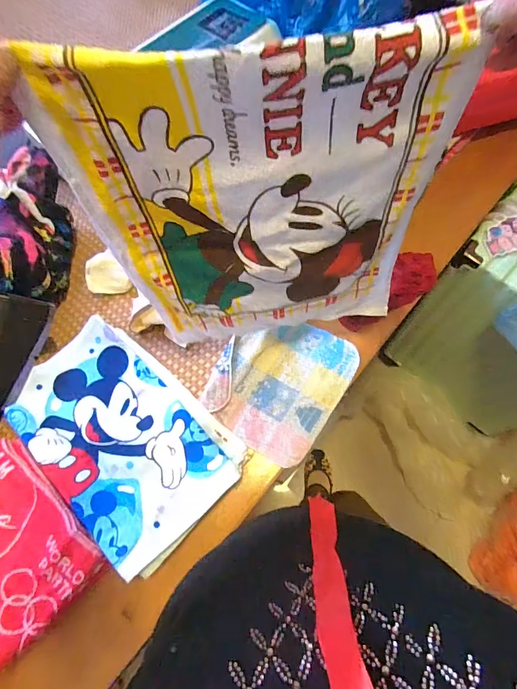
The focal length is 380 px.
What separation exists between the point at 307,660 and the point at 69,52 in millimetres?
386

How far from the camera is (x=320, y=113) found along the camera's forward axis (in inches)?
11.84

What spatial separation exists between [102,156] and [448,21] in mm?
266

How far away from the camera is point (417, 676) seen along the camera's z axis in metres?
0.184

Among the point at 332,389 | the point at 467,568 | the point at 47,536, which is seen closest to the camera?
the point at 47,536

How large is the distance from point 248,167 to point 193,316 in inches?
9.12

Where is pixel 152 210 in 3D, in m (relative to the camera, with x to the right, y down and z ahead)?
(-0.102, -0.130, 0.366)

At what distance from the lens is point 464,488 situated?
118.3 centimetres

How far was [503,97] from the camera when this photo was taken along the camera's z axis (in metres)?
0.688

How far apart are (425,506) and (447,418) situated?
0.282 metres

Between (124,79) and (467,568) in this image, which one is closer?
(124,79)

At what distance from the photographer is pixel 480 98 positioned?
2.347ft

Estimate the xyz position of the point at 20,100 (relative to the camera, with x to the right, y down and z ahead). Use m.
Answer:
(-0.161, -0.165, 0.257)

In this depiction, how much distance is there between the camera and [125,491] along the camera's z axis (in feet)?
1.742

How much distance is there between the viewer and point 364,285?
533 mm

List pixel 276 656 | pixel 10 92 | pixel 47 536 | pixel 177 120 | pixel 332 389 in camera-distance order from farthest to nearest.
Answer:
pixel 332 389, pixel 47 536, pixel 177 120, pixel 10 92, pixel 276 656

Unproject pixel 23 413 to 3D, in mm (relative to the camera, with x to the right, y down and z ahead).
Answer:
(-349, 103, 563)

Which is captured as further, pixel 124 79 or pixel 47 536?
pixel 47 536

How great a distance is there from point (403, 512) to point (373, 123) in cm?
119.2

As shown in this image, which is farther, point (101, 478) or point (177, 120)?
point (101, 478)

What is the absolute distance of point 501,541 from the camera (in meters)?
1.045

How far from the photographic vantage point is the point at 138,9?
1105 millimetres

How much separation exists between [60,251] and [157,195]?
46.9 centimetres
